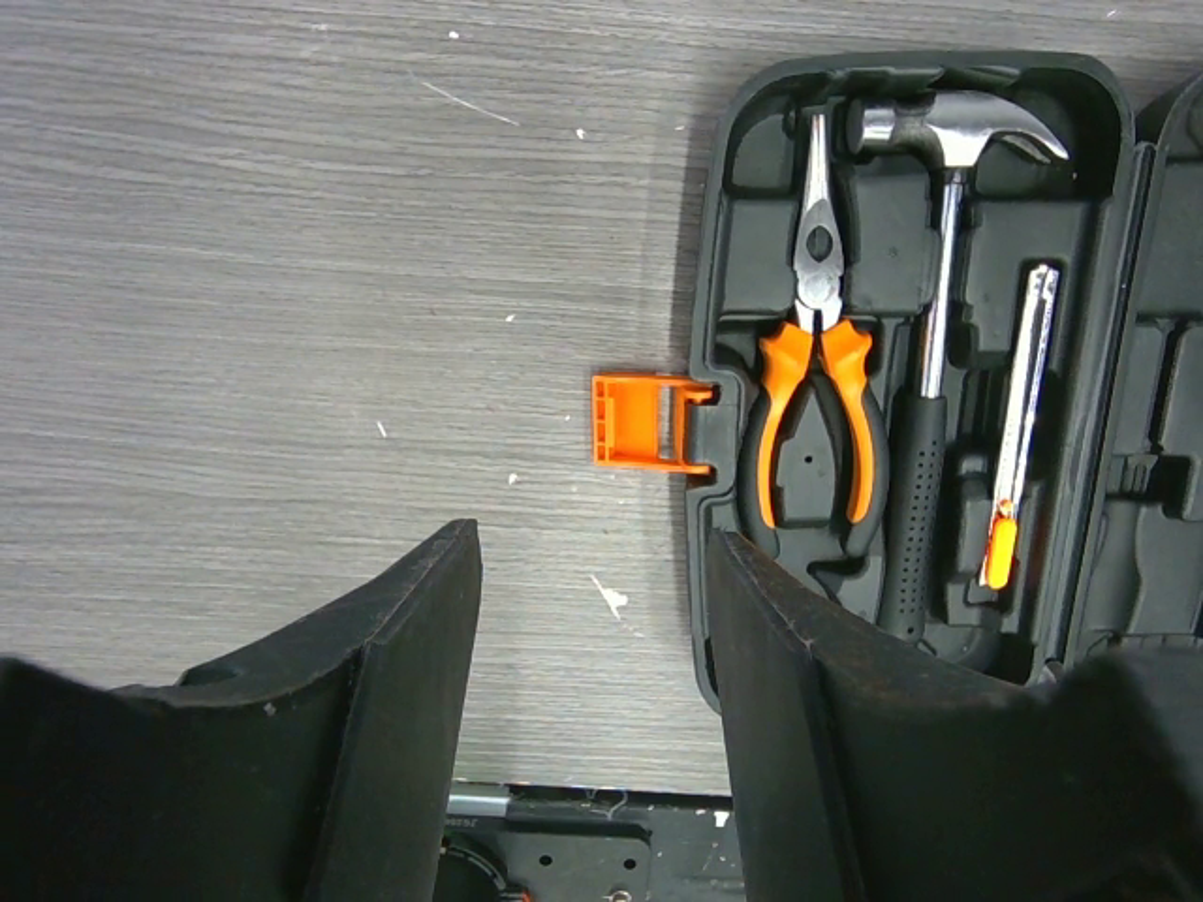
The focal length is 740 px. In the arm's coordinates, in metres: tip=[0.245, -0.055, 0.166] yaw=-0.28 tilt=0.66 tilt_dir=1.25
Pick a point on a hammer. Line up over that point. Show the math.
Hammer: at (950, 126)
Going straight down, the gripper lands at: (582, 410)
Offset right in the image ≈ 0.124 m
Offset up in the image ≈ 0.104 m
Image right, in the arm's axes = (cos(yaw), sin(yaw)) = (cos(-0.28), sin(-0.28)) = (0.961, -0.276)
Image up, in the arm's axes = (-sin(yaw), cos(yaw)) = (0.276, 0.961)
Move = offset right · image right + offset up · image up = 0.124 · (0.961, -0.276) + 0.104 · (0.276, 0.961) = (0.148, 0.066) m
Goal = tip + move = (0.245, -0.055) + (0.148, 0.066) = (0.393, 0.011) m
Length of the move = √(0.148² + 0.066²) = 0.162 m
Lined up to begin with (within 0.02 m)? 0.162 ≥ 0.02, so no
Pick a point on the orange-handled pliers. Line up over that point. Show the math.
Orange-handled pliers: at (816, 311)
Going straight down, the gripper lands at: (582, 410)
Offset right in the image ≈ 0.084 m
Offset up in the image ≈ 0.042 m
Image right, in the arm's axes = (cos(yaw), sin(yaw)) = (cos(-0.28), sin(-0.28)) = (0.961, -0.276)
Image up, in the arm's axes = (-sin(yaw), cos(yaw)) = (0.276, 0.961)
Move = offset right · image right + offset up · image up = 0.084 · (0.961, -0.276) + 0.042 · (0.276, 0.961) = (0.092, 0.017) m
Goal = tip + move = (0.245, -0.055) + (0.092, 0.017) = (0.337, -0.038) m
Length of the move = √(0.092² + 0.017²) = 0.094 m
Lined up to begin with (within 0.02 m)? 0.094 ≥ 0.02, so no
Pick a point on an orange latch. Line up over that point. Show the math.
Orange latch: at (636, 433)
Going straight down, the gripper lands at: (582, 410)
Offset right in the image ≈ 0.021 m
Offset up in the image ≈ -0.008 m
Image right, in the arm's axes = (cos(yaw), sin(yaw)) = (cos(-0.28), sin(-0.28)) = (0.961, -0.276)
Image up, in the arm's axes = (-sin(yaw), cos(yaw)) = (0.276, 0.961)
Move = offset right · image right + offset up · image up = 0.021 · (0.961, -0.276) + (-0.008) · (0.276, 0.961) = (0.018, -0.013) m
Goal = tip + move = (0.245, -0.055) + (0.018, -0.013) = (0.263, -0.068) m
Length of the move = √(0.018² + (-0.013)²) = 0.022 m
Lined up to begin with (within 0.02 m)? 0.022 ≥ 0.02, so no
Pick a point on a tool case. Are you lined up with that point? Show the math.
Tool case: at (1109, 553)
Going straight down, the gripper lands at: (582, 410)
Offset right in the image ≈ 0.208 m
Offset up in the image ≈ -0.050 m
Image right, in the arm's axes = (cos(yaw), sin(yaw)) = (cos(-0.28), sin(-0.28)) = (0.961, -0.276)
Image up, in the arm's axes = (-sin(yaw), cos(yaw)) = (0.276, 0.961)
Move = offset right · image right + offset up · image up = 0.208 · (0.961, -0.276) + (-0.050) · (0.276, 0.961) = (0.186, -0.105) m
Goal = tip + move = (0.245, -0.055) + (0.186, -0.105) = (0.431, -0.160) m
Length of the move = √(0.186² + (-0.105)²) = 0.214 m
Lined up (within 0.02 m)? 0.214 ≥ 0.02, so no
